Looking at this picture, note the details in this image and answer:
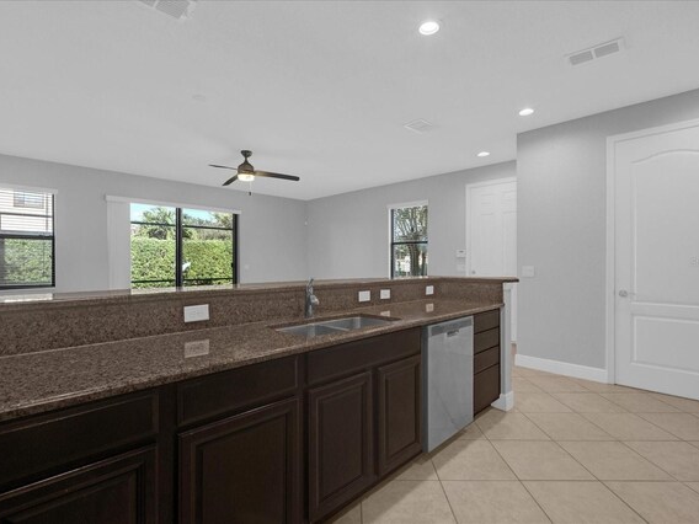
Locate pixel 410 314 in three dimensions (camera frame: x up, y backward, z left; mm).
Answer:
(-357, -2369, -414)

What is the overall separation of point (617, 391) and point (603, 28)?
309cm

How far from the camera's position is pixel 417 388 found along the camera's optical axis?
2.08 meters

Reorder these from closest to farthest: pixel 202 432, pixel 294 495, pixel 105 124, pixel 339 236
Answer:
pixel 202 432 → pixel 294 495 → pixel 105 124 → pixel 339 236

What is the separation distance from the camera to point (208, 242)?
7058 millimetres

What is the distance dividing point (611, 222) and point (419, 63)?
8.30 ft

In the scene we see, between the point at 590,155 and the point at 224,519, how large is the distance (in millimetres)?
4348

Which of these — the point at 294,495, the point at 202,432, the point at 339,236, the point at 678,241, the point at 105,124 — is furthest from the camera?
the point at 339,236

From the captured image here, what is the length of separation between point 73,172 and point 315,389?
5971mm

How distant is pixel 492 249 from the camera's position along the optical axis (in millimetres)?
5550

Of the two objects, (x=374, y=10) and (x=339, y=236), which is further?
(x=339, y=236)

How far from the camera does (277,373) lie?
4.56 ft

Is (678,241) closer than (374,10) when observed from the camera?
No

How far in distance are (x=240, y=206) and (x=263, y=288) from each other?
5.86 m

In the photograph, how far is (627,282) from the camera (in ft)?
11.4

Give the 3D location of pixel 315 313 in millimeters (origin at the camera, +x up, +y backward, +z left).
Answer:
(-340, -2297, 226)

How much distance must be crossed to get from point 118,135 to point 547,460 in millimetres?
5234

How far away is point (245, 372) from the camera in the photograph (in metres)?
1.29

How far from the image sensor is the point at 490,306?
108 inches

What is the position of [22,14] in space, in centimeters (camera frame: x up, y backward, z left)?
(151, -207, 199)

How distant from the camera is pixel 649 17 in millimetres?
2217

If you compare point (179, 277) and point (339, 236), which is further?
point (339, 236)

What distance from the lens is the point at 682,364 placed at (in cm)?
317
